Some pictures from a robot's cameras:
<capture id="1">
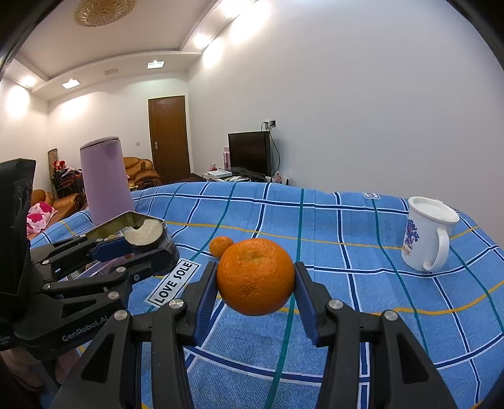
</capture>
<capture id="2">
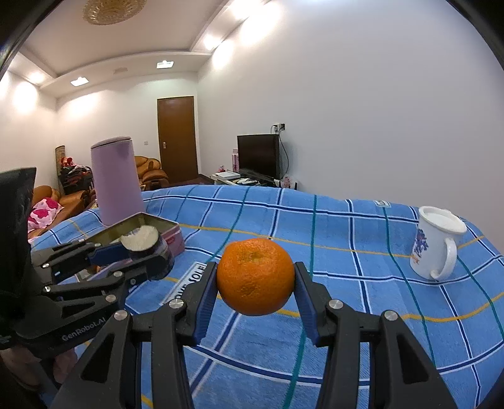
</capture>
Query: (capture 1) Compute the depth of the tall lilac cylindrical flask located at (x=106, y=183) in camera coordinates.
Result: approx. 0.363 m
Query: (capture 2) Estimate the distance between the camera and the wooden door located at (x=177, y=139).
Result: approx. 3.914 m
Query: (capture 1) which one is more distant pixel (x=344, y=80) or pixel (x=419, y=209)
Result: pixel (x=344, y=80)
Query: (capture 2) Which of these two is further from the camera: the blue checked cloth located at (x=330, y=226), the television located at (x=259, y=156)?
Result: the television
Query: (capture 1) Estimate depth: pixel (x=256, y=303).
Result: approx. 0.092 m
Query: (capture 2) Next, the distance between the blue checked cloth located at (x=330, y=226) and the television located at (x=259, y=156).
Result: approx. 1.774 m
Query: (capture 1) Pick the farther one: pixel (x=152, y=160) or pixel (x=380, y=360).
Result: pixel (x=152, y=160)
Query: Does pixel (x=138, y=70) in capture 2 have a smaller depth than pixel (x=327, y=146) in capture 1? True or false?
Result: false
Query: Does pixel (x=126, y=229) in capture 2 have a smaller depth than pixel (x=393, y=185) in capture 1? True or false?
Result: true
